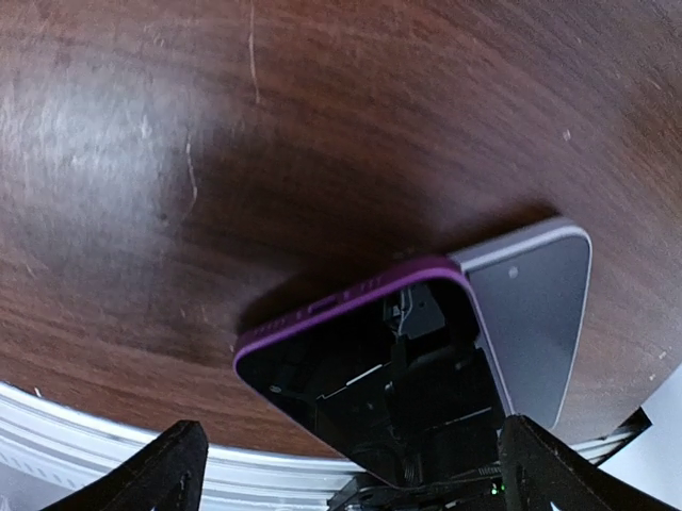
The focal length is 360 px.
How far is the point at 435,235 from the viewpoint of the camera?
91 mm

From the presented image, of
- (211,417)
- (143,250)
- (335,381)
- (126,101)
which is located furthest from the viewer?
(211,417)

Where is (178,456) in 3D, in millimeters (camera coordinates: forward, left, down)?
(80, 45, 55)

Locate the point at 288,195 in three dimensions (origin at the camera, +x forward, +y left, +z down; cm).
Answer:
(8.0, 1.3, -1.3)

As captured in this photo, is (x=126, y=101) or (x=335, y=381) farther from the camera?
(x=335, y=381)

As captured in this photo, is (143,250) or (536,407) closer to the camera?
(143,250)

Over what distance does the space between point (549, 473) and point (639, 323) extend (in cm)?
12.4

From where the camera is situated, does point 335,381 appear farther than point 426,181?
Yes

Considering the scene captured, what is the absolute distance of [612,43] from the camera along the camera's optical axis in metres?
0.065

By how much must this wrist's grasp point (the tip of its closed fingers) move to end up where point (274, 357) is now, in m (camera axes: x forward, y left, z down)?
(0.002, 0.021, -0.026)

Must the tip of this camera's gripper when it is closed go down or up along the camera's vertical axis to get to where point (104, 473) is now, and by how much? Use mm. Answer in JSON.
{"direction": "down", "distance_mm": 74}

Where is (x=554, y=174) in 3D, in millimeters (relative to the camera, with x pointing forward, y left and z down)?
(85, -56, -21)

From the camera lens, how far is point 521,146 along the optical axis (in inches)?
3.15

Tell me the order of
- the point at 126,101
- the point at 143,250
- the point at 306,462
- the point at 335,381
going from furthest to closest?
the point at 306,462 > the point at 335,381 > the point at 143,250 > the point at 126,101

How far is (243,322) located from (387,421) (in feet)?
0.206

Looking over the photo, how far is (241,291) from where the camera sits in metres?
0.093

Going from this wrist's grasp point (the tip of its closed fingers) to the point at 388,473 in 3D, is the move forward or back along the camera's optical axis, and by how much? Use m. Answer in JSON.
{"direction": "forward", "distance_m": 0.055}

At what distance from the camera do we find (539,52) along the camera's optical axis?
0.219 ft

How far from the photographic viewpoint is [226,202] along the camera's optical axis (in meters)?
0.078

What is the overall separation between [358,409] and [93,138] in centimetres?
10.9

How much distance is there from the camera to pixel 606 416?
20.7 cm

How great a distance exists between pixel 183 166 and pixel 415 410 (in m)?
0.105

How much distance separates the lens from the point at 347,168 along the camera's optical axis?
7.8 cm

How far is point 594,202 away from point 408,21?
0.077 meters

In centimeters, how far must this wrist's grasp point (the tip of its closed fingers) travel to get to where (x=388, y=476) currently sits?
7.9

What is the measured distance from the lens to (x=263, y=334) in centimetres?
9.3
